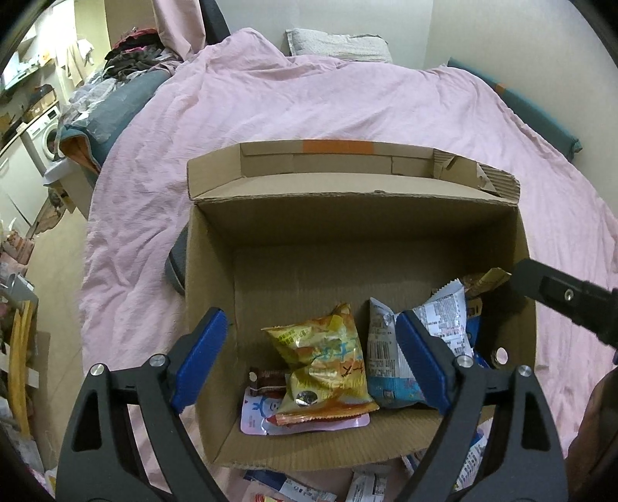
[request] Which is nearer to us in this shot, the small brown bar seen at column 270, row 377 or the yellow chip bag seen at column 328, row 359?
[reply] The yellow chip bag.
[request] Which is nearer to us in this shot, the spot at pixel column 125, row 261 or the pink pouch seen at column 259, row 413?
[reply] The pink pouch seen at column 259, row 413.
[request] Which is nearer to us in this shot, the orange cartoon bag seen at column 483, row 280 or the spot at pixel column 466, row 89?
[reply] The orange cartoon bag seen at column 483, row 280.
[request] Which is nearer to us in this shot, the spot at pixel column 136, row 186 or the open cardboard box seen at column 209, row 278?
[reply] The open cardboard box seen at column 209, row 278.
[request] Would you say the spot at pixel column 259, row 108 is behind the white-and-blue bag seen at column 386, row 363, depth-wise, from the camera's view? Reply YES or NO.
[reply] YES.
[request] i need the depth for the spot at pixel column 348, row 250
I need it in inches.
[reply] 9.5 inches.
